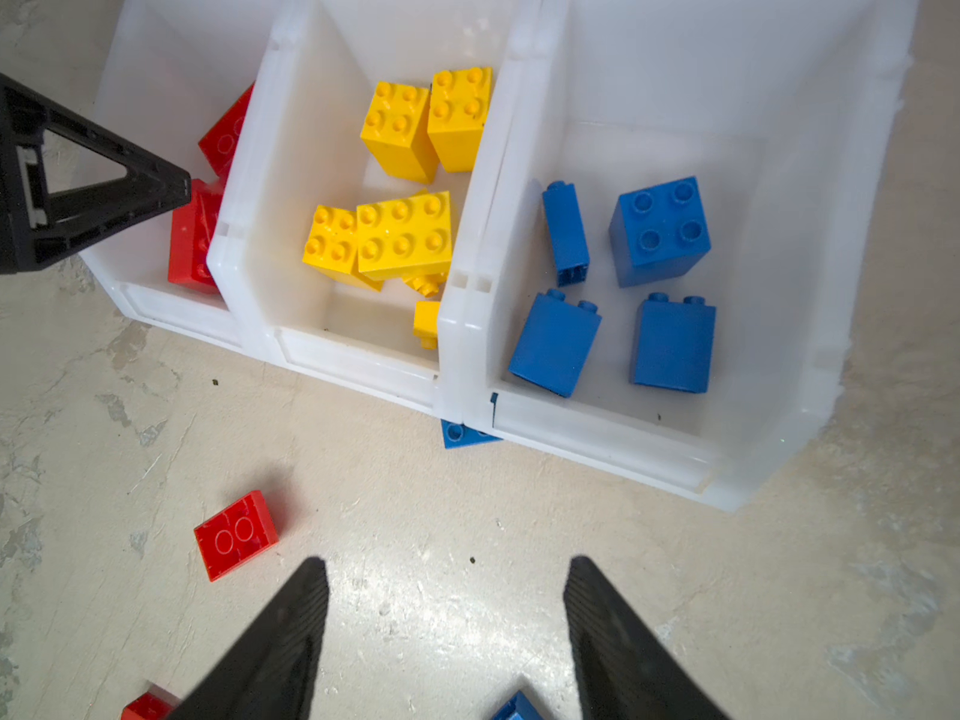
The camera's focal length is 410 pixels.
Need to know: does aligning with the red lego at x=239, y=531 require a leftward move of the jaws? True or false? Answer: True
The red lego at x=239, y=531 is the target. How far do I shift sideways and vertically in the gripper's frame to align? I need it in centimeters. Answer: The sideways and vertical offset from the gripper's axis to the red lego at x=239, y=531 is 12.3 centimeters to the left and 11.1 centimeters down.
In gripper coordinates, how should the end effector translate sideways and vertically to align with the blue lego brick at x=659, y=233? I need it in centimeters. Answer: You'd move 9.3 centimeters to the right and 5.3 centimeters up.
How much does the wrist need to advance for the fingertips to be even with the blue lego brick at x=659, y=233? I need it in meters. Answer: About 0.114 meters along the axis.
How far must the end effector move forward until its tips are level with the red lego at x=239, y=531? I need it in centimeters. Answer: Roughly 11.2 centimeters.
